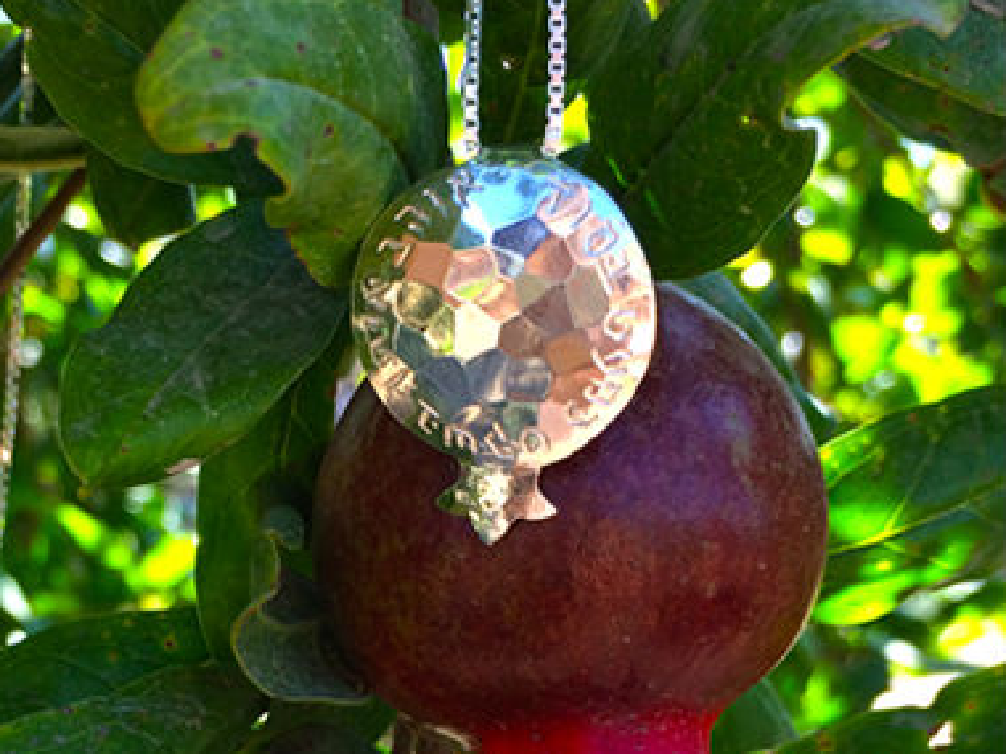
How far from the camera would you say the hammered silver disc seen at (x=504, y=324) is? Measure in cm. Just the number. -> 19.4
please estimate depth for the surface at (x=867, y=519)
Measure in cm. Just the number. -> 26.8
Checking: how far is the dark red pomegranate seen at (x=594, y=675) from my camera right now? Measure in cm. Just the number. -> 20.5
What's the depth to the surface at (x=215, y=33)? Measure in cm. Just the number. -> 18.3
